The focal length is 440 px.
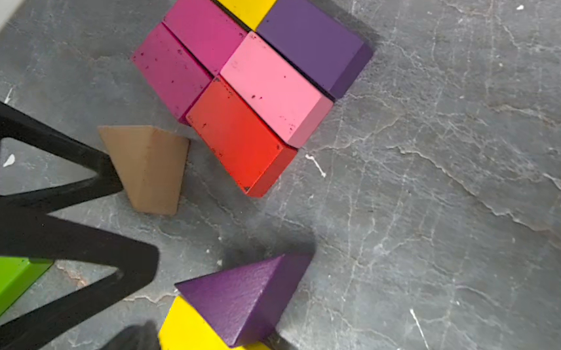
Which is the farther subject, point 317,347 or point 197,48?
point 197,48

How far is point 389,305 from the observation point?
19.9 centimetres

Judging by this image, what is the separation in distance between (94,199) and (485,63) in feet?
0.734

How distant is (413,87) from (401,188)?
46 millimetres

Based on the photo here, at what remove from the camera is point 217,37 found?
253 mm

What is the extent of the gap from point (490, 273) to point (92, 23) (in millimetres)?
301

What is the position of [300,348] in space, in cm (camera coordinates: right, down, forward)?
(1.2, 7.2, 21.9)

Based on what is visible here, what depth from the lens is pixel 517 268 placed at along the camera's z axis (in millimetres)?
172

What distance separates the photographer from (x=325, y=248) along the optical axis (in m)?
0.218

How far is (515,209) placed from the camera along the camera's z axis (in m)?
0.174

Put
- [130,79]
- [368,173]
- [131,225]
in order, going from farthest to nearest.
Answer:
[130,79] > [131,225] > [368,173]

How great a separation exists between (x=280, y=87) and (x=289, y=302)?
9.7 centimetres

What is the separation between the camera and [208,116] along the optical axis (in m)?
0.247

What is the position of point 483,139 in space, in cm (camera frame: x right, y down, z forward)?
(9.1, -1.4, 18.4)

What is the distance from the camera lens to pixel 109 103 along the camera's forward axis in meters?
0.309

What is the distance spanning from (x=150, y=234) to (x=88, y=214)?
0.051 meters

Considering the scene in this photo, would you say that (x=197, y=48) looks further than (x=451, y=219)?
Yes

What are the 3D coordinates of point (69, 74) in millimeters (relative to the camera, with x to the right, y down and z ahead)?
(-142, -68, 335)

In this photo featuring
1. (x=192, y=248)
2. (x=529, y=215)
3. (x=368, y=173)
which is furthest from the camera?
(x=192, y=248)

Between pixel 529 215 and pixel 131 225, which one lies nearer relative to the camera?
pixel 529 215

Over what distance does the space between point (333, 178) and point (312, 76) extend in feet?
0.159

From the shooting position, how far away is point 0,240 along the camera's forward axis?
0.164 meters

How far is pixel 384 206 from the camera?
0.672 feet
